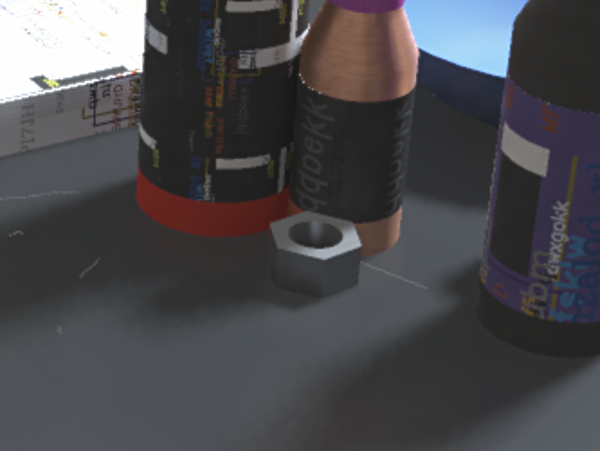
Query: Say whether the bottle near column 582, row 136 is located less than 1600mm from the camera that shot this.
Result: yes
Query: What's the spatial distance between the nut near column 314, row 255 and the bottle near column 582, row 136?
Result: 118mm
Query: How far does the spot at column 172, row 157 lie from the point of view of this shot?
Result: 899mm
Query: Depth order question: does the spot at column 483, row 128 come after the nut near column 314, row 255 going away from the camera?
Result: yes
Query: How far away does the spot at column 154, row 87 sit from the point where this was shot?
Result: 894mm
